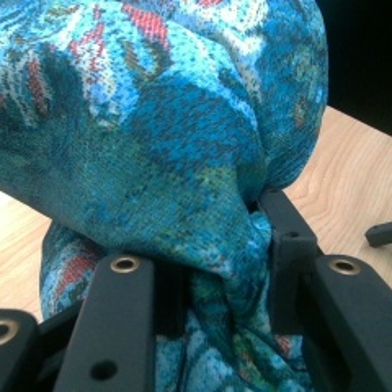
> i need the depth for the cloth at column 162, row 148
Roughly is fine. Spell it out.
seven centimetres
> What is the range offset of point column 337, row 242 behind point column 157, row 234? Roughly is fine. Spell it out.
twenty-eight centimetres
> How far from the camera would you say point column 239, row 355 is? Roughly is fine. Spell it out.
nine centimetres
> Can you estimate how far point column 137, row 320 is from the cloth at column 162, row 148? Roughly is fine. Spell it out.
three centimetres
